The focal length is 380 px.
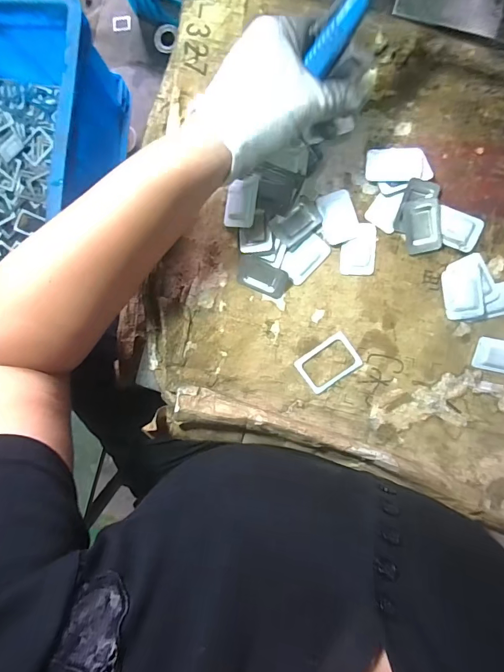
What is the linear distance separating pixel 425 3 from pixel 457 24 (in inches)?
1.05

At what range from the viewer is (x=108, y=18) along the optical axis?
3.508ft

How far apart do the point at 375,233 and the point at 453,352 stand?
120 millimetres

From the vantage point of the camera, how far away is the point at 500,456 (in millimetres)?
341

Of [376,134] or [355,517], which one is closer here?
[355,517]

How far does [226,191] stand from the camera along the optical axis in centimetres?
31.5

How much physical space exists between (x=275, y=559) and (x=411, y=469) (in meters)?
0.15

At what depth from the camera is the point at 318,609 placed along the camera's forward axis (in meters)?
0.20

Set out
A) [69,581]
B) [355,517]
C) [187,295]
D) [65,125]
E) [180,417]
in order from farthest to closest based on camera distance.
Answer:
1. [65,125]
2. [187,295]
3. [180,417]
4. [355,517]
5. [69,581]

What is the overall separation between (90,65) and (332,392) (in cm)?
45.3

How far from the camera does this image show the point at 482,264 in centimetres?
31.1

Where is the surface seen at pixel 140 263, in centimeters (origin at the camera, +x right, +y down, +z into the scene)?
(-7.9, -5.1, 26.4)

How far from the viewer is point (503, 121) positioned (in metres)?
0.30

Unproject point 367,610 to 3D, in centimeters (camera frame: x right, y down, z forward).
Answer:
(6.0, 14.4, 20.3)

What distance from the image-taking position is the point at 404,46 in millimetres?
287

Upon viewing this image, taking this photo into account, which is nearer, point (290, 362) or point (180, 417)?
point (180, 417)

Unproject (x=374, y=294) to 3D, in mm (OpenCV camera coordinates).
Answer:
(100, -34, 323)

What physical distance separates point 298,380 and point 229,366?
0.06m

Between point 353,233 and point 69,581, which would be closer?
point 69,581

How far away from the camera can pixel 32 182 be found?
55.8 centimetres

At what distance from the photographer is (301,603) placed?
19.8cm

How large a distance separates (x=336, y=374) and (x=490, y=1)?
282 mm

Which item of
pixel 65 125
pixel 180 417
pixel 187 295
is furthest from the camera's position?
pixel 65 125
